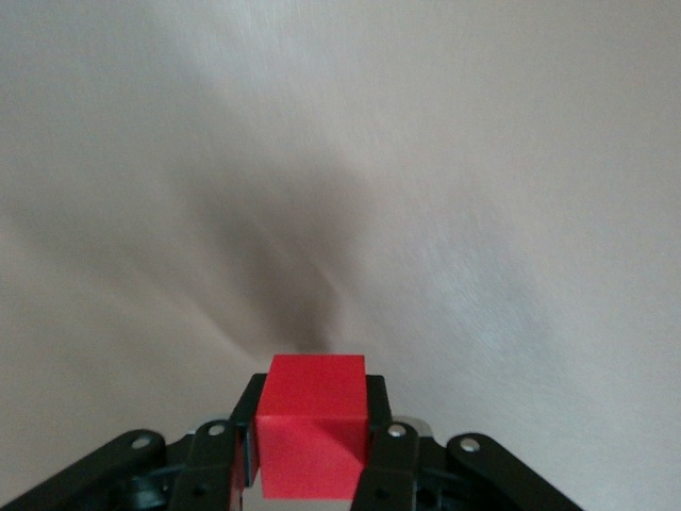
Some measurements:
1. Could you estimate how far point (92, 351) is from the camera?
185 mm
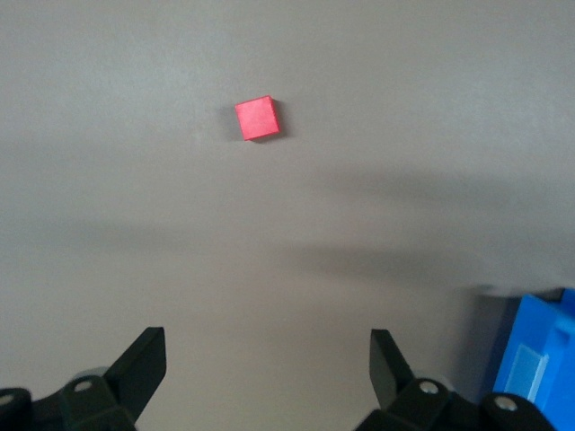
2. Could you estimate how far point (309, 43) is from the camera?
296 mm
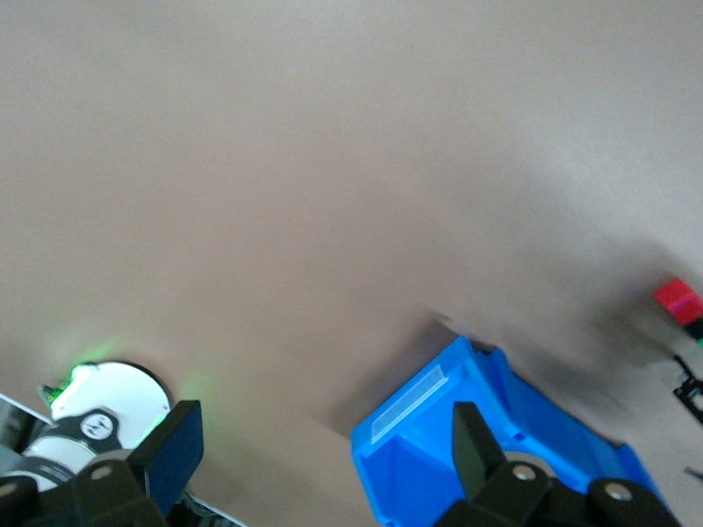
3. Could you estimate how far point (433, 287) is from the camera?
502 mm
